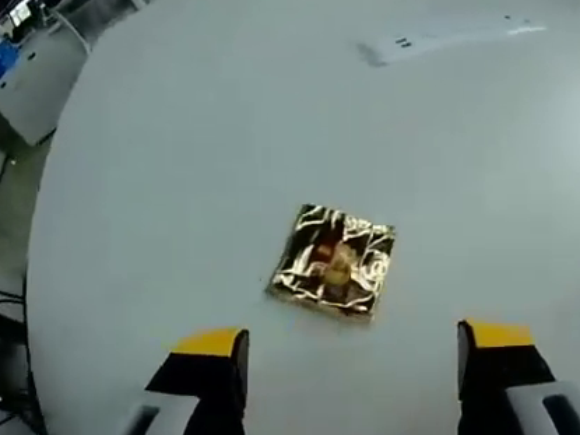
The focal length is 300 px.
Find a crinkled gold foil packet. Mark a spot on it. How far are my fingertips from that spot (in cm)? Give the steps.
Where the fingertips would meet: pixel (328, 305), depth ≈ 12.4 cm
Crinkled gold foil packet: pixel (336, 260), depth ≈ 16.8 cm
Forward = object depth - fingertip depth = 16.8 - 12.4 = 4.4 cm
Right of the fingertips ≈ 0.4 cm
Down from the fingertips ≈ -1.0 cm
Total distance = √(forward² + right² + down²) = √(4.4² + 0.4² + (-1.0)²) = 4.5 cm
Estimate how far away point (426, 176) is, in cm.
19.5
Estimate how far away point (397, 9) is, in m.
0.33
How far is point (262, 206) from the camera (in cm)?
19.7
